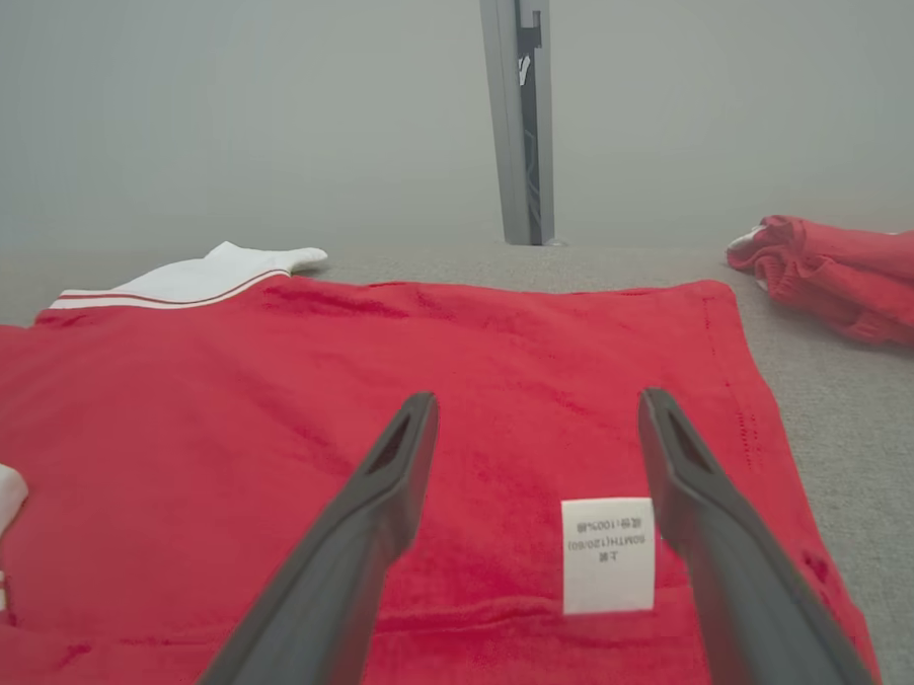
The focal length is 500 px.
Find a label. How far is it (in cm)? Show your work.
Pixel: (608, 553)
Endpoints: (608, 498), (610, 611)
Size in the image = sqrt((610 - 608)^2 + (611 - 498)^2) = 113 px
Real size: about 3.3 cm
Distance = focal length * real size / size in the image = 500 * 3.3 / 113 = 14.6 cm
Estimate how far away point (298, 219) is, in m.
0.706
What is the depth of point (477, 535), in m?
0.174
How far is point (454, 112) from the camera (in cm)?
60.1
